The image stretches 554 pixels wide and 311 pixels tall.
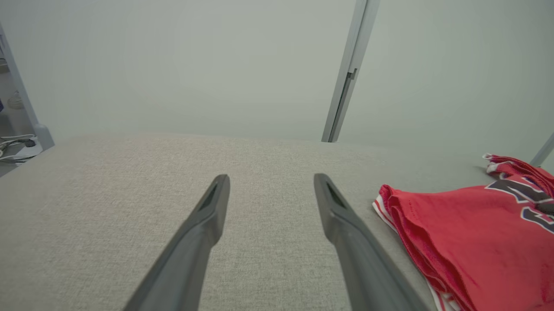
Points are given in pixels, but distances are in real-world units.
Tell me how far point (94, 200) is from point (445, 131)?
1076 millimetres

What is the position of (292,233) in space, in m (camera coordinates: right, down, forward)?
(0.017, 0.075, 0.232)

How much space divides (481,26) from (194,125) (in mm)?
990

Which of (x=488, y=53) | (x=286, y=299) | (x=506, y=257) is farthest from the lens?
(x=488, y=53)

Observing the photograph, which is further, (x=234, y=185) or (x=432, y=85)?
(x=432, y=85)

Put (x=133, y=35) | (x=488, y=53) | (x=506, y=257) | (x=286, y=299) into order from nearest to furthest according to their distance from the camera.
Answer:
(x=286, y=299), (x=506, y=257), (x=133, y=35), (x=488, y=53)

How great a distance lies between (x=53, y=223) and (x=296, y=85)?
646 mm

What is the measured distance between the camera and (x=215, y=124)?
72.2 centimetres

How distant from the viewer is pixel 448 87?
73.4 cm

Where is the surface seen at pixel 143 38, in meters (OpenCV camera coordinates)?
(-0.369, -0.353, 0.568)

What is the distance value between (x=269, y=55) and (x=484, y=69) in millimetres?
756

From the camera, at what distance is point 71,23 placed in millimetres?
526

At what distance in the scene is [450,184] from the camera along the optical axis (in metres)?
0.36

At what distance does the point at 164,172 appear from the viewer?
30.1 centimetres

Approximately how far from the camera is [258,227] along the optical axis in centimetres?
23.3

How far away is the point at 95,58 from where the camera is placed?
57.8 cm

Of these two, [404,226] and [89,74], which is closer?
[404,226]

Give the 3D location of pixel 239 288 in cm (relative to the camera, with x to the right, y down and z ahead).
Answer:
(-3.2, 10.5, 17.8)

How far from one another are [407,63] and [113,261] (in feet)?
2.86

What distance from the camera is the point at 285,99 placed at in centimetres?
70.4

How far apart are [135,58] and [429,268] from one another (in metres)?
0.79

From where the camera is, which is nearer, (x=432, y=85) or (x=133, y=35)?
(x=133, y=35)

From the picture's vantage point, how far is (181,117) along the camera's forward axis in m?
0.70
